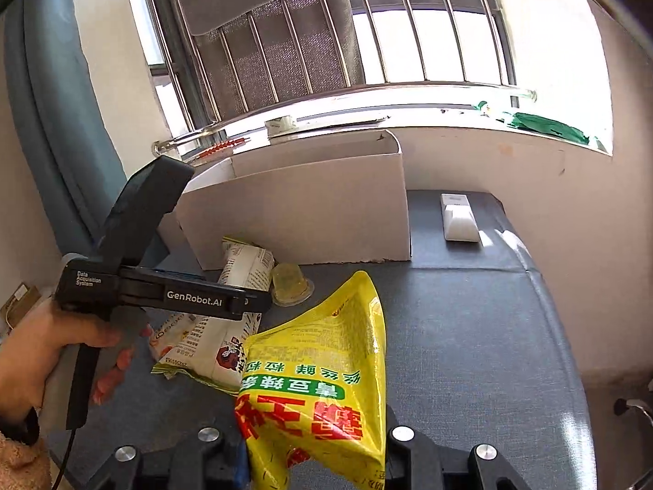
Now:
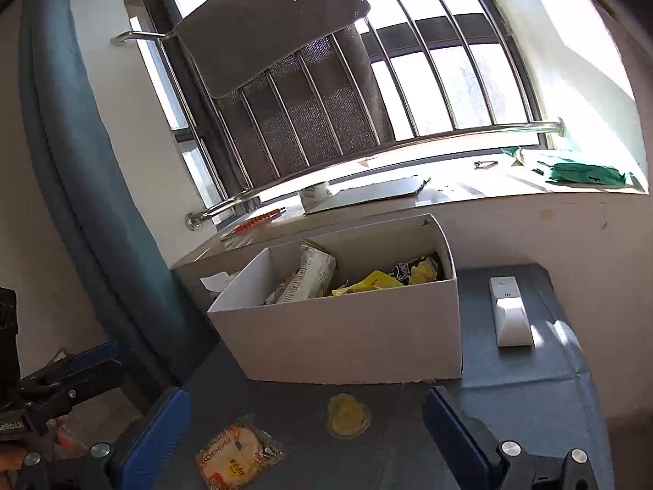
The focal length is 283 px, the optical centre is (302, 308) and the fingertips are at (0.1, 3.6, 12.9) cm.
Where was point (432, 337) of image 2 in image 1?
[378, 210]
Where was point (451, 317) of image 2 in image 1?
[397, 192]
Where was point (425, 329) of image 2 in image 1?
[371, 201]
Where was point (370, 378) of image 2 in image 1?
[320, 257]
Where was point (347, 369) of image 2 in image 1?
[298, 248]
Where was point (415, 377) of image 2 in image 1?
[364, 257]
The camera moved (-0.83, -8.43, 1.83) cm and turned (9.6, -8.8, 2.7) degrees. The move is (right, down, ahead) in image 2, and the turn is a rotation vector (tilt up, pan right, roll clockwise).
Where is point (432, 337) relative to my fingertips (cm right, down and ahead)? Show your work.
Same point in image 1: (378, 210)
Lens distortion: too large to triangulate
Estimated depth: about 24.1 cm
Right of the camera: about 12.0 cm
Down from the camera: about 2.7 cm
Offset = (right, down, depth) - fingertips = (12.0, 2.7, 24.1) - (0.1, 3.6, 12.9) = (11.9, -0.9, 11.2) cm
Between the fingers? no
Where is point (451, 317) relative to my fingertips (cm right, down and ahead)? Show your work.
Same point in image 1: (397, 192)
Lens distortion: too large to triangulate
Estimated depth: about 22.1 cm
Right of the camera: about 12.8 cm
Down from the camera: about 0.8 cm
Offset = (right, down, depth) - fingertips = (12.8, 0.8, 22.1) - (0.1, 3.6, 12.9) = (12.7, -2.8, 9.2) cm
Between the fingers? no
